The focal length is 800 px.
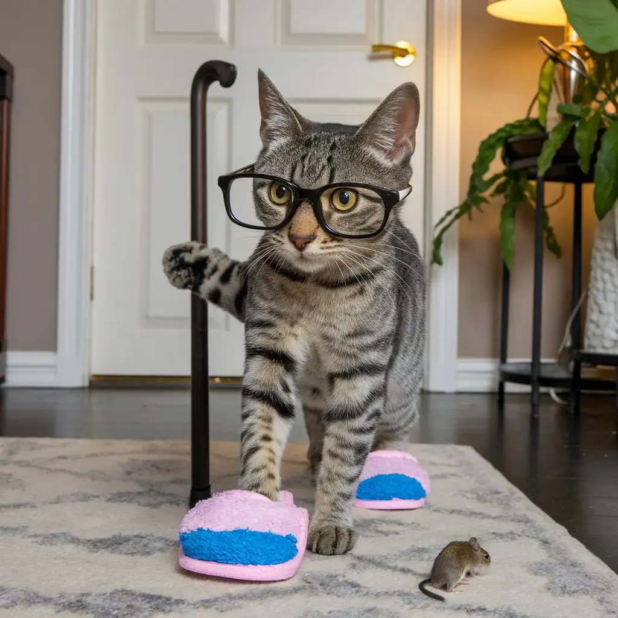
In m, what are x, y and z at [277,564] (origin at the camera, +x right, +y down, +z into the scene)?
(-0.04, 0.32, 1.00)

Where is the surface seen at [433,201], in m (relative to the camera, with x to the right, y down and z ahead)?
(0.46, -0.40, 2.95)

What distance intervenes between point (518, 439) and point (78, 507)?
3.97 feet

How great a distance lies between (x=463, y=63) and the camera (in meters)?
2.97

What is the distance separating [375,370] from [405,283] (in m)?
0.22

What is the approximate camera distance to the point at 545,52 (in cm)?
255

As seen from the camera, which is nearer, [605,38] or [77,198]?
[605,38]

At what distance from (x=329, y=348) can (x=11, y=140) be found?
7.09ft

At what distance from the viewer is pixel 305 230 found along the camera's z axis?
3.55ft

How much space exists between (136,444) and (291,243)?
0.96 metres

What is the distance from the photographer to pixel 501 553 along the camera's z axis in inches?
45.3

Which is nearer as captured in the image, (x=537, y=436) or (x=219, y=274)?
(x=219, y=274)

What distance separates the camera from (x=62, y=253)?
292cm

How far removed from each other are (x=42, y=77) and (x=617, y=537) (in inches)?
99.6

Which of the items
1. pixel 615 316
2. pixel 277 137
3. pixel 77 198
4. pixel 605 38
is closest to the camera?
pixel 277 137

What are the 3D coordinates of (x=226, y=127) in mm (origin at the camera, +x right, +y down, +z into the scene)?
(-307, -670, 2969)

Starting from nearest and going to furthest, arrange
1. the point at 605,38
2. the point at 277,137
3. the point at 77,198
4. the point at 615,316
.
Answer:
the point at 277,137
the point at 605,38
the point at 615,316
the point at 77,198

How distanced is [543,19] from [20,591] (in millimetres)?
2518

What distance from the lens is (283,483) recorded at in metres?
1.54

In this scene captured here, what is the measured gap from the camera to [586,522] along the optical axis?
53.2 inches

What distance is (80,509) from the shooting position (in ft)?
4.32

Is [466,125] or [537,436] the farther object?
[466,125]

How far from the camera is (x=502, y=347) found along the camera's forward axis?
9.55 feet
